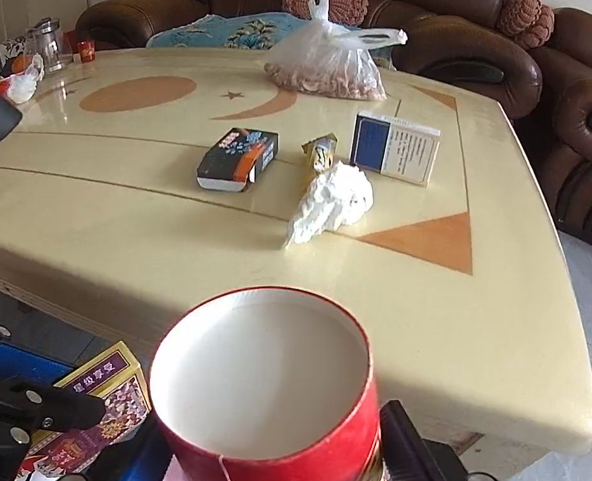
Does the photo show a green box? no
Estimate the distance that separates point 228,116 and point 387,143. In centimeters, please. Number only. 23.2
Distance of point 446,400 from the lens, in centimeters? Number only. 20.9
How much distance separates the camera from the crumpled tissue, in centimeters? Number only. 29.3
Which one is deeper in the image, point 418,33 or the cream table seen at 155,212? point 418,33
